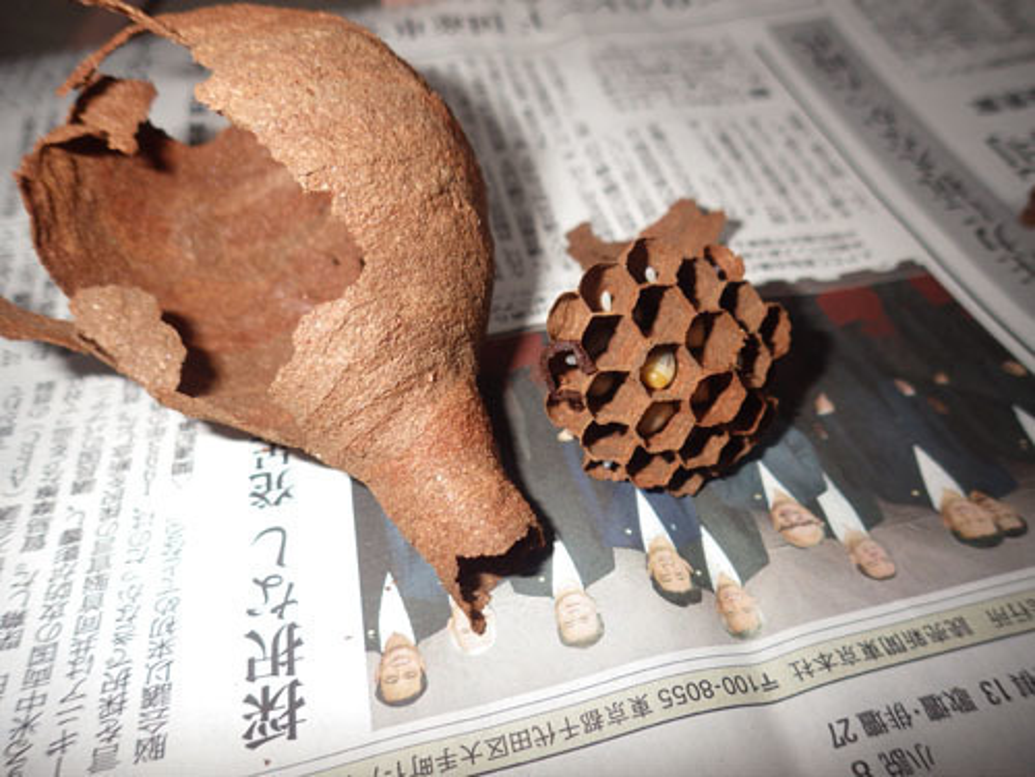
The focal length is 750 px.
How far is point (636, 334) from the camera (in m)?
0.10
